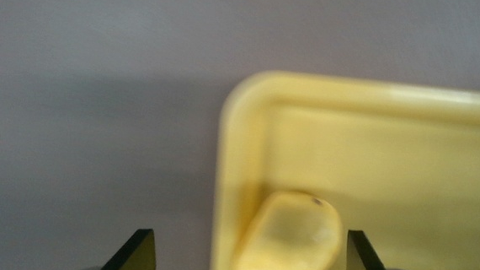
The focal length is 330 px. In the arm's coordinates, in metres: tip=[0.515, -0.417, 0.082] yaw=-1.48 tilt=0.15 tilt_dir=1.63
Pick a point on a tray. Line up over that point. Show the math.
Tray: at (429, 170)
Spot straight below the gripper: (273, 204)
Error right in the image ≈ 0.112 m
Error up in the image ≈ 0.023 m
Image right, in the arm's axes = (cos(yaw), sin(yaw)) = (cos(-1.48), sin(-1.48)) = (0.091, -0.996)
Image up, in the arm's axes = (-sin(yaw), cos(yaw)) = (0.996, 0.091)
Move = error right · image right + error up · image up = 0.112 · (0.091, -0.996) + 0.023 · (0.996, 0.091) = (0.033, -0.109) m
Target = tip + move = (0.515, -0.417) + (0.033, -0.109) = (0.548, -0.526) m
Distance to move = √(0.033² + (-0.109)²) = 0.114 m
Lined up to begin with (within 0.02 m)? 0.114 ≥ 0.02, so no
